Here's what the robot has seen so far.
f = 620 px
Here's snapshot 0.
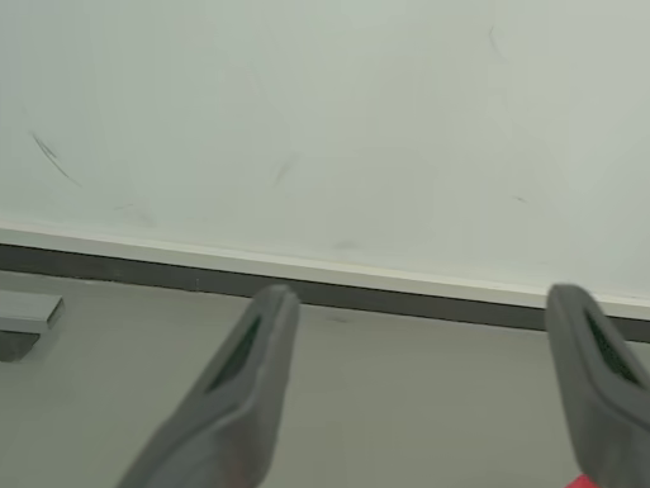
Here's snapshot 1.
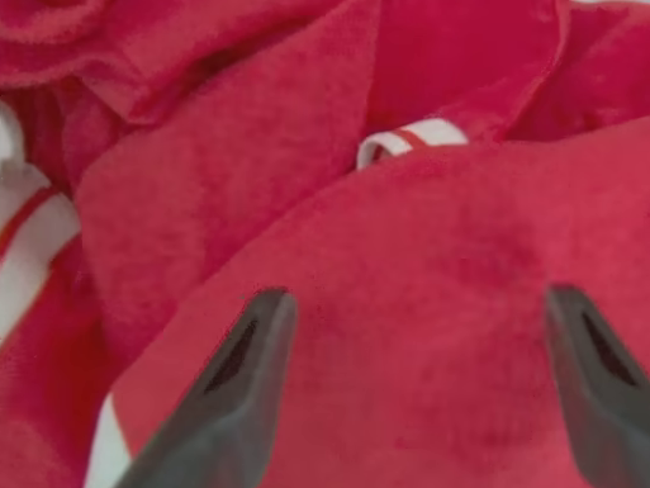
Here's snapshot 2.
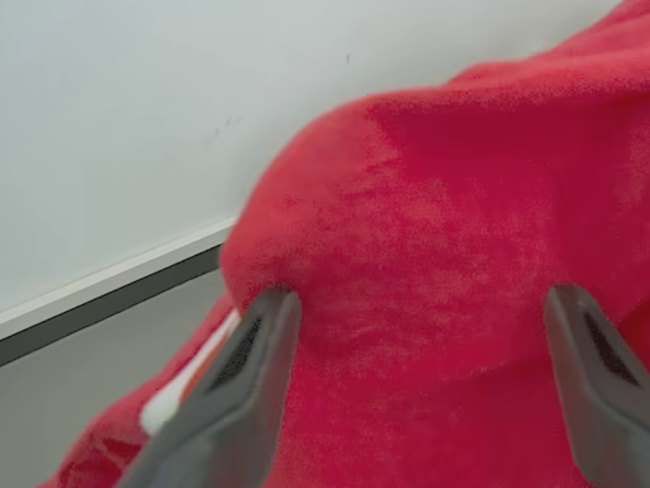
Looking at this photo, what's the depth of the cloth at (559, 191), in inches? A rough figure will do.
4in
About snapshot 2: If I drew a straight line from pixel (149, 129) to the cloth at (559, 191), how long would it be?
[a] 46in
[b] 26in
[b]
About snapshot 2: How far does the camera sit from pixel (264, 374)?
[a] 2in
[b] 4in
[b]
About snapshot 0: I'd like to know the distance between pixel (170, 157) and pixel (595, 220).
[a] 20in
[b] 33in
[a]
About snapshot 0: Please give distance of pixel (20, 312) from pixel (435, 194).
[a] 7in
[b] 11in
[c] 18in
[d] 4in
[c]
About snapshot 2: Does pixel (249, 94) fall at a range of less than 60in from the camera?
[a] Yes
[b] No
[a]
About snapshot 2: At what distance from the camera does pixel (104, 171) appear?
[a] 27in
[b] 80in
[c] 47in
[a]
